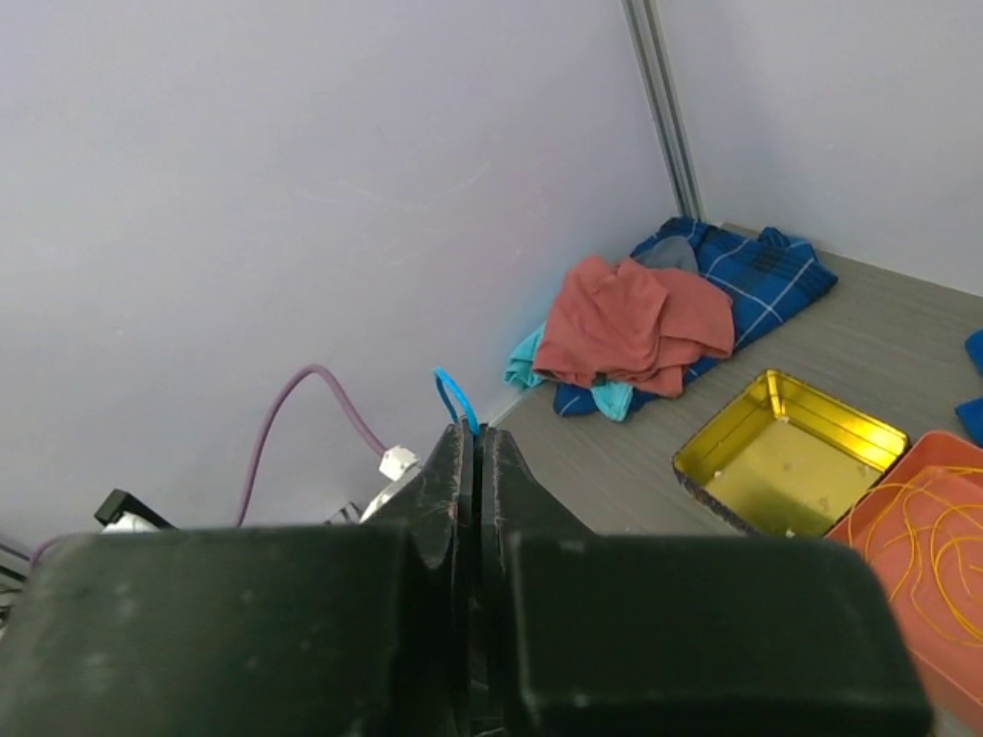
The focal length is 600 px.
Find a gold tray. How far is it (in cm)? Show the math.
Position in the image: (787, 456)
Opposite edges: (725, 518), (842, 402)
Size in pixels = sqrt((842 - 725)^2 + (518 - 402)^2) = 165 px
Physical size: about 17.9 cm
Depth = focal length * physical size / size in pixels = 600 * 17.9 / 165 = 65.1 cm
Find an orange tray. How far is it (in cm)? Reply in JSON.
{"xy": [946, 653], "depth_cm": 49.8}
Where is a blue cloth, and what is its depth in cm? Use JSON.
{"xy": [773, 275], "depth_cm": 79.4}
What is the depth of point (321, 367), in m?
0.790
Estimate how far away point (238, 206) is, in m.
0.655
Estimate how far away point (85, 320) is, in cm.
62.8
